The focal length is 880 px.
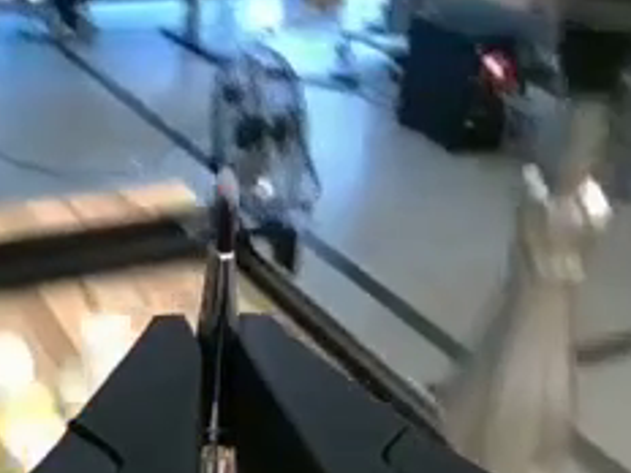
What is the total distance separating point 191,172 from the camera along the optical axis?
3.250 m

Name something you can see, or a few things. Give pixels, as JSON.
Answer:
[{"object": "thin paintbrush", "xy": [218, 316]}]

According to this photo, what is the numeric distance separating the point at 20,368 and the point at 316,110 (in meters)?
3.851

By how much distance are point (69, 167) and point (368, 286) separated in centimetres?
122.2

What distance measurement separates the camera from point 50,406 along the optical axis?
400mm

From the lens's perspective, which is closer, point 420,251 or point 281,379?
point 281,379

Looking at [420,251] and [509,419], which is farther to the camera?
[420,251]

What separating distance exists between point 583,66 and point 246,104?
8.151 feet

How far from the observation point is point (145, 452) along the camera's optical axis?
69mm

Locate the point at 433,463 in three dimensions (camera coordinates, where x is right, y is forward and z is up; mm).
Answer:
(9, 71, -17)

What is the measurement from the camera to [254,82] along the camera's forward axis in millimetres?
2875

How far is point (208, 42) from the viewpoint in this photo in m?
4.919

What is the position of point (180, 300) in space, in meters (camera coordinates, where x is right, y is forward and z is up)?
(-0.120, 0.775, -0.056)

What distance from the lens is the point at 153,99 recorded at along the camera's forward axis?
3994 millimetres

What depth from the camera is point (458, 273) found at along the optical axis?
2838 millimetres

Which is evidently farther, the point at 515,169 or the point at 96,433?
the point at 515,169

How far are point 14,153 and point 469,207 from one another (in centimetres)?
168.5

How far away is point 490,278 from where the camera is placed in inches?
111.98
